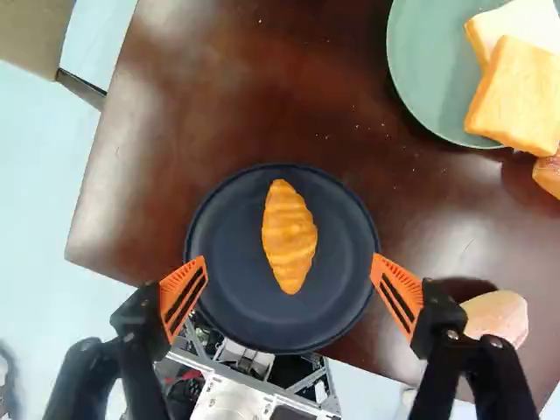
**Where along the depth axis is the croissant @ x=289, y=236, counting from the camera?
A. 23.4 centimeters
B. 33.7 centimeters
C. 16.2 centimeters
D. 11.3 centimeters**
A

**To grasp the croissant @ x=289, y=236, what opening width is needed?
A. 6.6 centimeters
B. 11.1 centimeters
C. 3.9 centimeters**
A

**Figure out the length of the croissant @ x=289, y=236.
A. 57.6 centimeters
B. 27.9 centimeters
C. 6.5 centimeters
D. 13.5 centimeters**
D

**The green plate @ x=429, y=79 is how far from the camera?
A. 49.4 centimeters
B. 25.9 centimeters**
B

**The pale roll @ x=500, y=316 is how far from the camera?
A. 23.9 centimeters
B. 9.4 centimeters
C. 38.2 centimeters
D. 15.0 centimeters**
A

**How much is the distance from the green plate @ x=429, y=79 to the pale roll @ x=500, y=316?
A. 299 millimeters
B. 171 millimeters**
A

